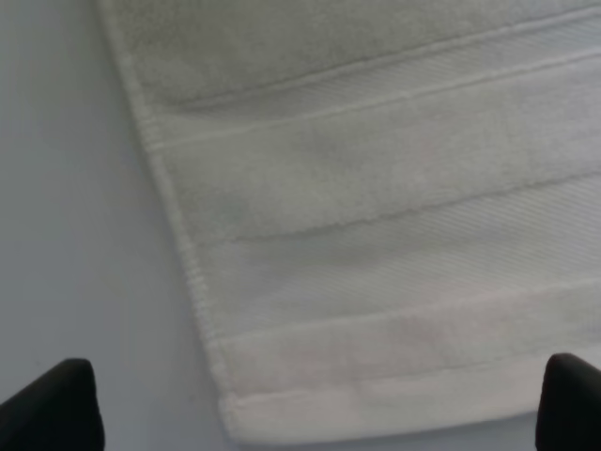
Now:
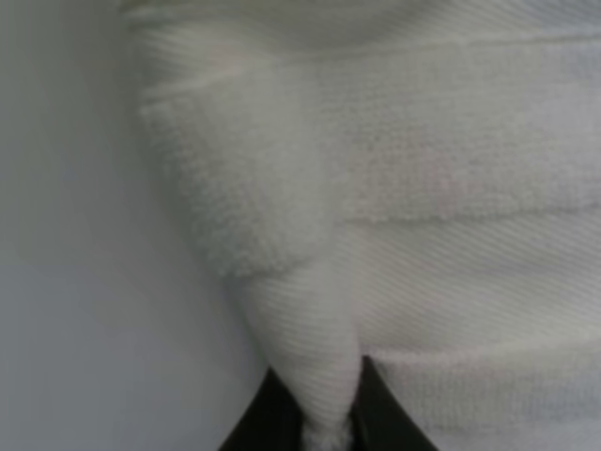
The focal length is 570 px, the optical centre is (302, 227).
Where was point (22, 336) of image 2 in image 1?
[113, 268]
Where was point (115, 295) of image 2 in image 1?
[171, 238]
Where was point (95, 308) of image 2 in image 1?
[158, 248]
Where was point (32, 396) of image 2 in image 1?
[120, 311]
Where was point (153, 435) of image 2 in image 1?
[200, 339]
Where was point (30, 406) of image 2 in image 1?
[119, 317]
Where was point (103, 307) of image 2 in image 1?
[164, 247]
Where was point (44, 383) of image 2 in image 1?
[127, 301]
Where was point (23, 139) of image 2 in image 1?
[111, 136]
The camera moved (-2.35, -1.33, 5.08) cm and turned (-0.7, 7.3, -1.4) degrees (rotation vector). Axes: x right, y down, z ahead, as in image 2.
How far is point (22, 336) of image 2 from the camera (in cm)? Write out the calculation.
In image 1: (113, 268)
Lens distortion: small
Without the rotation = (113, 268) rotated by (0.7, -7.3, 1.4) degrees = (28, 257)
Parallax in y = 257 - 336 = -79 px
Pixels from centre = 257 - 227 = 30 px
Depth = (focal length · move down - pixels from centre · move ahead) / parallax = (570 · (-1.33) - 30 · 5.08) / (-79) = (-758.1 - 152.4) / (-79) = -910.5 / (-79) = 11.5 cm
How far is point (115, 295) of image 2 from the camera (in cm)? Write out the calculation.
In image 1: (171, 238)
Lens distortion: small
Without the rotation = (171, 238) rotated by (0.7, -7.3, 1.4) degrees = (92, 227)
Parallax in y = 227 - 295 = -68 px
Pixels from centre = 227 - 227 = 0 px
Depth = (focal length · move down - pixels from centre · move ahead) / parallax = (570 · (-1.33) - 0 · 5.08) / (-68) = (-758.1 - 0) / (-68) = -758.1 / (-68) = 11.1 cm
